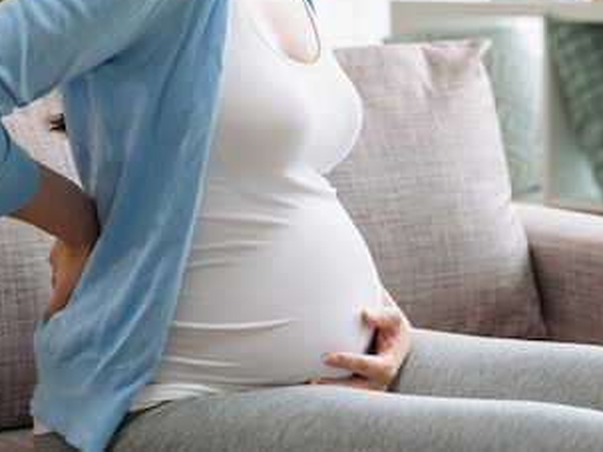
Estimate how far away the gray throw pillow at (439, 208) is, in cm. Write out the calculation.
Opposite edges: (395, 45), (454, 332)
Physical size ≈ 35.4 cm
Apparent size = √((454 - 395)² + (332 - 45)²) = 293 px
Focal length ≈ 1720 px
Distance from the camera = focal length · physical size / apparent size = 1720 · 35.4 / 293 = 207.8 cm
